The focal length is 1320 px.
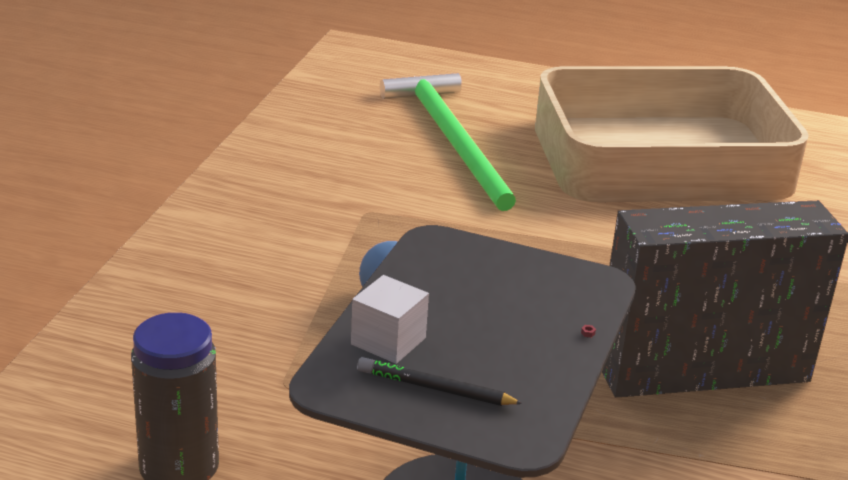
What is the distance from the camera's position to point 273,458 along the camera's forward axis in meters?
1.163

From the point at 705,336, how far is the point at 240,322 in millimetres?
460

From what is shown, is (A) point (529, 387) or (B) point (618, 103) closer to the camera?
(A) point (529, 387)

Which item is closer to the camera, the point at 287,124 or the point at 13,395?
the point at 13,395

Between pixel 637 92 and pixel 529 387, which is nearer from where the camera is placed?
pixel 529 387

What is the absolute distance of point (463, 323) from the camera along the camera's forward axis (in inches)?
40.33

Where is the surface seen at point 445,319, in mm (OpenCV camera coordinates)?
(17, 62, 1028)

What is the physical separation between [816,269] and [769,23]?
2996mm

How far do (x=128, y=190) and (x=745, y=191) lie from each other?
1.711m

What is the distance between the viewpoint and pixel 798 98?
359.3 centimetres

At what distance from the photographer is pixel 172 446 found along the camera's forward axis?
3.565ft

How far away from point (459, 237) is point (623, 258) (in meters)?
0.176

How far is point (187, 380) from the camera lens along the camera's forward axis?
3.465 ft

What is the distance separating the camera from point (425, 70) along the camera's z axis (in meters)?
1.891

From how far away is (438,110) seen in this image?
172.9 cm

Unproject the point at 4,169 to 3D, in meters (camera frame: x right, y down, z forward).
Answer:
(-0.955, -0.161, 3.004)

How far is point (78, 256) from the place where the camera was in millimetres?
2713
